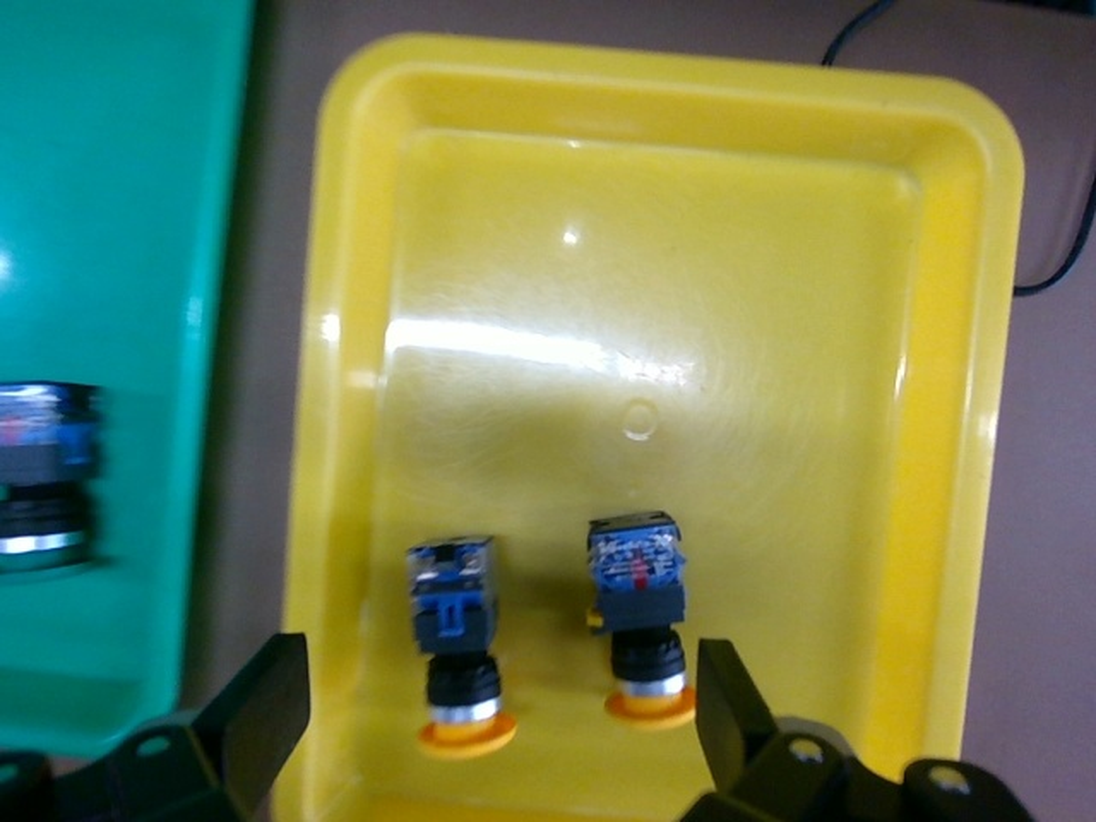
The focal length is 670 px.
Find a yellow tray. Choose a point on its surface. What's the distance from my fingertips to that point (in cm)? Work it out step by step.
Where the fingertips would meet: pixel (508, 655), depth ≈ 16.4 cm
Yellow tray: pixel (619, 281), depth ≈ 27.4 cm
Ahead = object depth − fingertip depth = 27.4 − 16.4 = 11.0 cm
Right of the fingertips ≈ 3.8 cm
Down from the fingertips ≈ -11.4 cm
Total distance = √(ahead² + right² + down²) = √(11.0² + 3.8² + (-11.4)²) = 16.3 cm
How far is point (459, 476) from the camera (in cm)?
27.8
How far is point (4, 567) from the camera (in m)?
0.251
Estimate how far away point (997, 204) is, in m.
0.246
